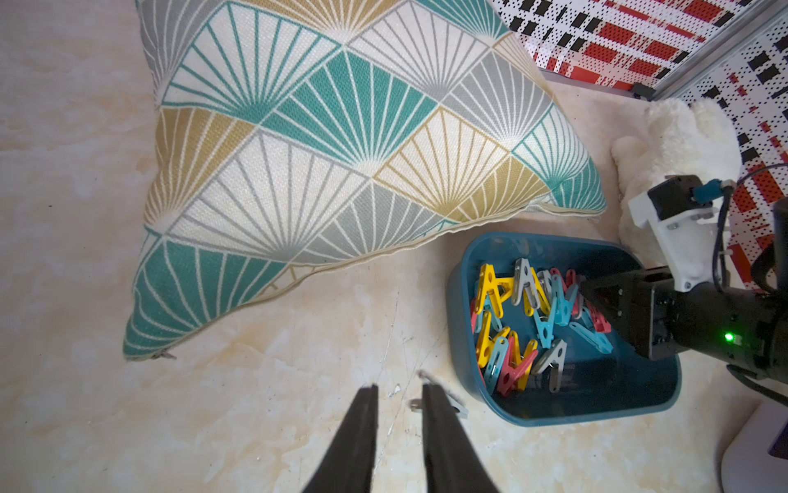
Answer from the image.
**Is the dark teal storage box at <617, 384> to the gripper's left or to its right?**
Going by the photo, right.

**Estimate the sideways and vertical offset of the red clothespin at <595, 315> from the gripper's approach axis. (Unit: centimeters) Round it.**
The sideways and vertical offset from the gripper's axis to the red clothespin at <595, 315> is 25 cm to the right and 14 cm down.

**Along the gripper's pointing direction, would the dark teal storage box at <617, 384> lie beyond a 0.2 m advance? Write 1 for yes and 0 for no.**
0

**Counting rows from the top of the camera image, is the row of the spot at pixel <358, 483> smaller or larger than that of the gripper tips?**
The row number is larger for the spot at pixel <358, 483>.

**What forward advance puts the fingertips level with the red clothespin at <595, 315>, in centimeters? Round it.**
Approximately 21 cm.

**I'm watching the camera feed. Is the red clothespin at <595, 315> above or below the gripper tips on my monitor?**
The red clothespin at <595, 315> appears above the gripper tips in the shot.

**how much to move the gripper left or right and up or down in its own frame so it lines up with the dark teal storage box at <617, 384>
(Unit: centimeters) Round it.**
The gripper should go 26 cm to the right and 20 cm down.

